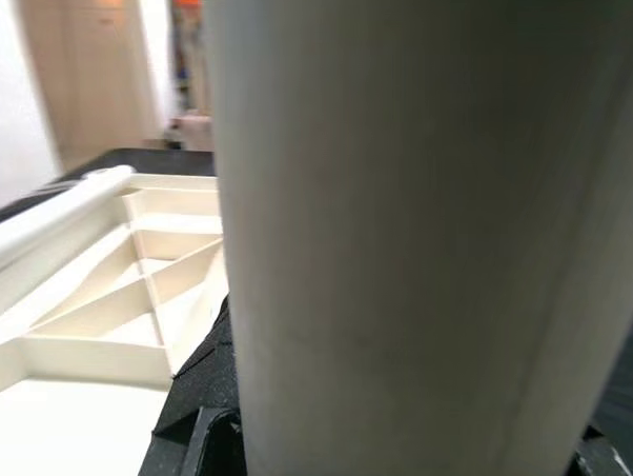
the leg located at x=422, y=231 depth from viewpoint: 5 centimetres.
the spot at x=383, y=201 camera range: 5 centimetres.
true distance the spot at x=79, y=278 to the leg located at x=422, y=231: 39 centimetres.
